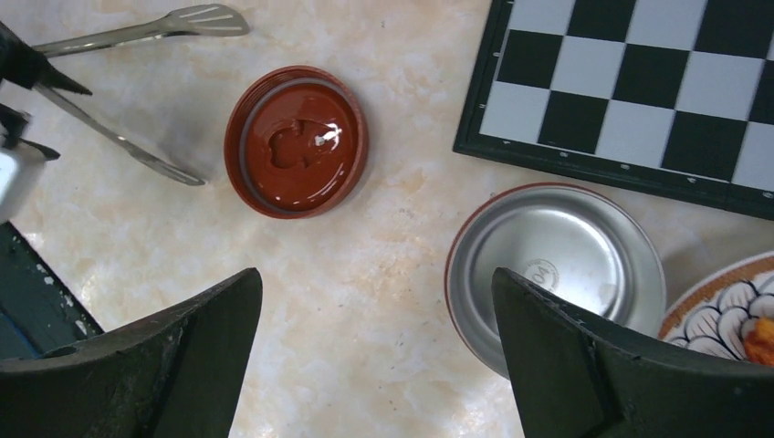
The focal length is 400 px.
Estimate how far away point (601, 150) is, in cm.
23.9
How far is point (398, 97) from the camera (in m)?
0.296
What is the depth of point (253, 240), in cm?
32.1
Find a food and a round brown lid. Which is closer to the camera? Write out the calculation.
Food: at (756, 338), depth: about 21.1 cm
Round brown lid: at (297, 132), depth: about 30.9 cm
Compare the depths: 21.1 < 30.9
Closer: food
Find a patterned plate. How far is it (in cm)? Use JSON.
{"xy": [710, 318], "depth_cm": 22.2}
